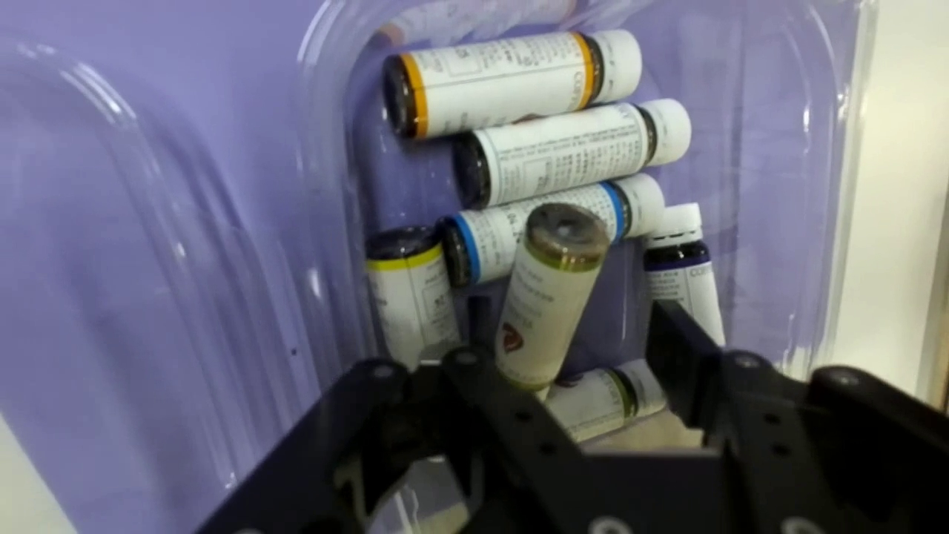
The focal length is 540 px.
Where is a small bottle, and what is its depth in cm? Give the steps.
Position in the image: (460, 87)
Edges: (507, 39), (518, 120)
Apparent size = √((518 − 507)² + (120 − 39)²) = 82 px
Physical size ≈ 2.3 cm
Depth = focal length × physical size ÷ apparent size = 540 × 2.3 ÷ 82 = 15.1 cm
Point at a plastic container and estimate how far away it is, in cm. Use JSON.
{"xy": [156, 383], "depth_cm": 16.8}
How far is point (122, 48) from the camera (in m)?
0.142
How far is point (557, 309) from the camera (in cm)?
16.2
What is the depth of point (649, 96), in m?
0.201
